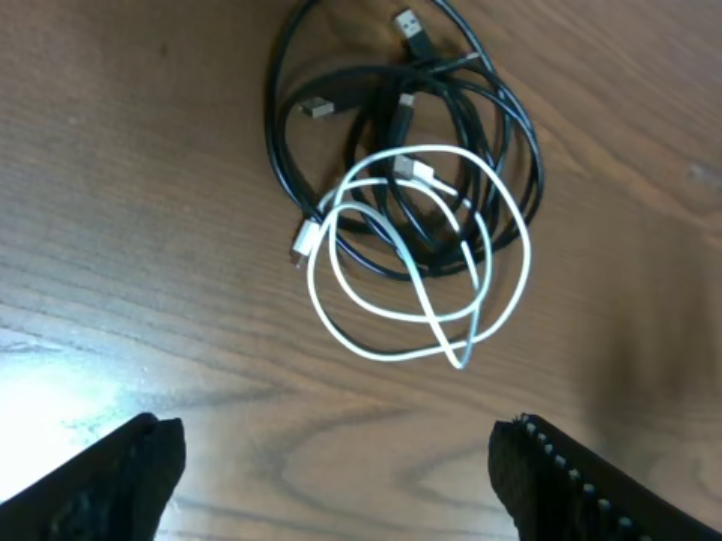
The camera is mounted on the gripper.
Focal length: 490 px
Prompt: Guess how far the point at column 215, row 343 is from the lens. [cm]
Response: Close to 24.0 cm.

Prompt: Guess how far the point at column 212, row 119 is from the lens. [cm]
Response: Close to 22.4 cm.

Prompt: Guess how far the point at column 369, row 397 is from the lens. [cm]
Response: Close to 28.5 cm.

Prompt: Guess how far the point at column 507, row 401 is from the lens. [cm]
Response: Close to 33.4 cm.

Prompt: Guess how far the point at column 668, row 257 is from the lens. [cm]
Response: Close to 38.6 cm.

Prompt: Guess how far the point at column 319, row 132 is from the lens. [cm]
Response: Close to 24.7 cm.

